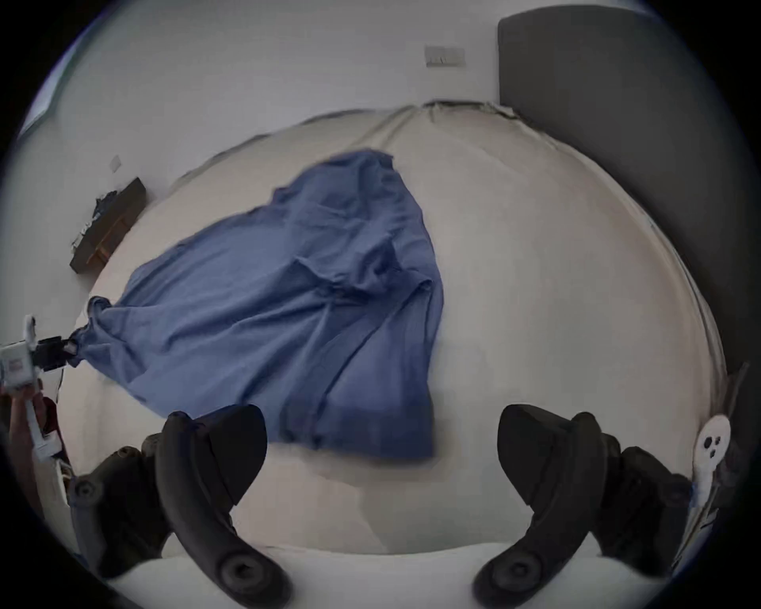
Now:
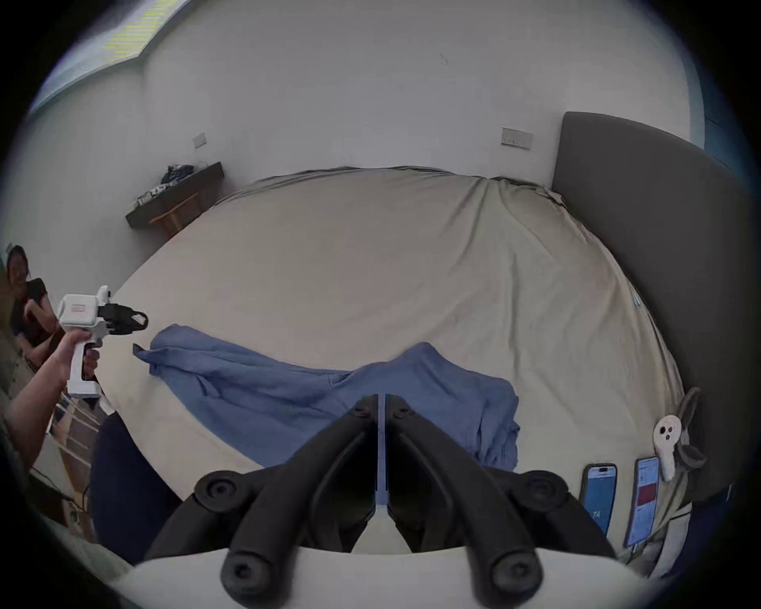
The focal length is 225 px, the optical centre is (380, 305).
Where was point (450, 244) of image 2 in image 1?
hidden
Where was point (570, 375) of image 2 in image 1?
[567, 385]
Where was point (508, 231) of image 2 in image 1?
[434, 145]
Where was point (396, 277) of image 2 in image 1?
[238, 252]
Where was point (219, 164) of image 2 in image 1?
[137, 180]
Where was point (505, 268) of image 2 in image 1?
[420, 190]
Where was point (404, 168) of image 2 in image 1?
[318, 119]
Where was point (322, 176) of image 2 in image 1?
[230, 154]
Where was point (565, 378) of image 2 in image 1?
[554, 394]
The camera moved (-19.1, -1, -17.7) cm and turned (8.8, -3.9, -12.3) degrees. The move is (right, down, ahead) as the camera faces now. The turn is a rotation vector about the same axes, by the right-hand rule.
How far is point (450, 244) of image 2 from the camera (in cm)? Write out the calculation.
Match in image 1: hidden, so can't triangulate
Depth by eye ≈ 54.1 cm
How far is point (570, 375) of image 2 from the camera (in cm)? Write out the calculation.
Match in image 1: (567, 385)
Lens distortion: too large to triangulate
Depth by eye ≈ 28.2 cm
